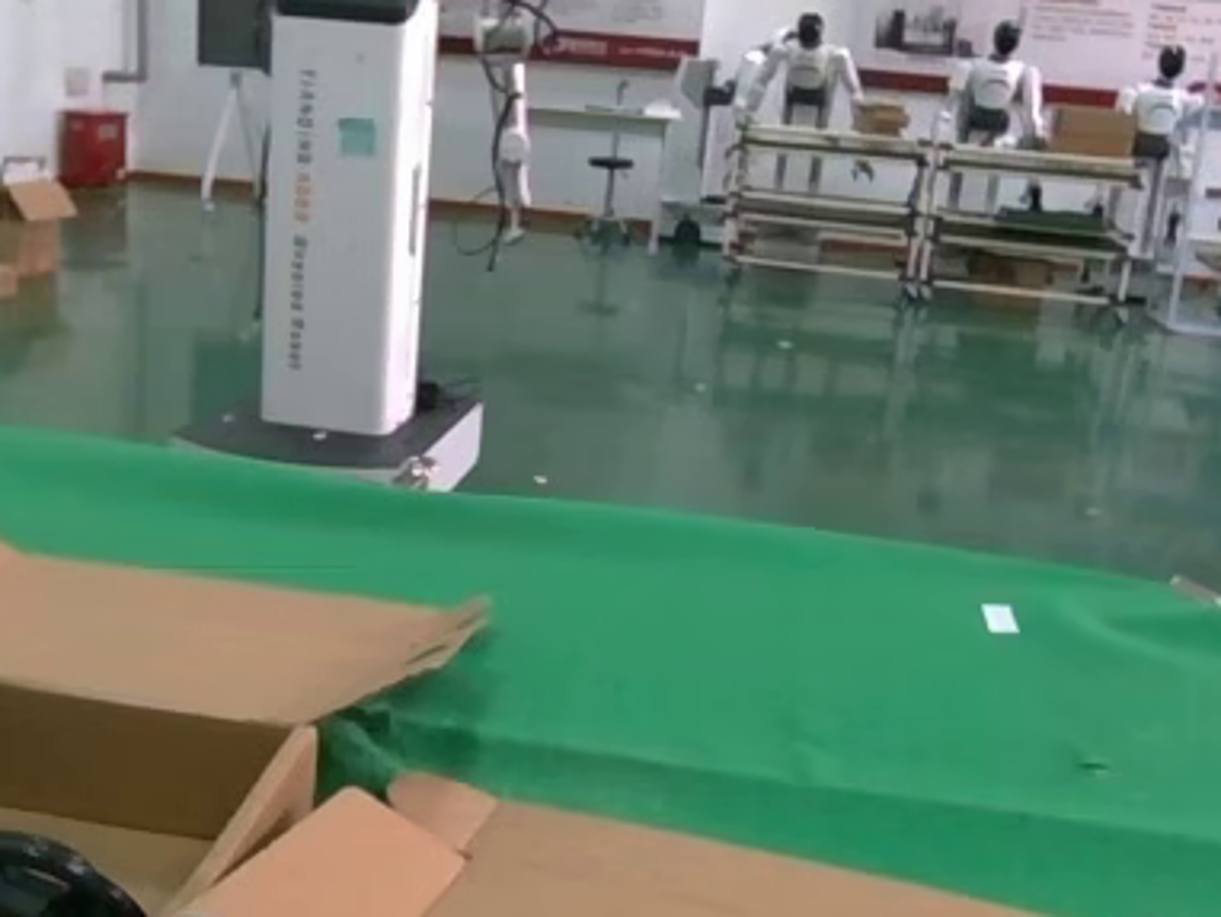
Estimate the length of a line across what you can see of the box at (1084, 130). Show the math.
Physical size ≈ 35.5 cm
Opposite edges: (1057, 127), (1133, 137)
Size in the image = √((1133 − 1057)² + (137 − 127)²) = 77 px
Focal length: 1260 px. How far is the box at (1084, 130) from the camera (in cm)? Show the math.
Distance from the camera = focal length × physical size ÷ size in the image = 1260 × 35.5 ÷ 77 = 580.9 cm
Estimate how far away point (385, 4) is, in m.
2.430
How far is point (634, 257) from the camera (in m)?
6.307
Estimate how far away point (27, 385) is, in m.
3.686
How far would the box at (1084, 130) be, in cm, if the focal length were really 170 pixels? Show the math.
Distance from the camera = focal length × physical size ÷ size in the image = 170 × 35.5 ÷ 77 = 78.4 cm
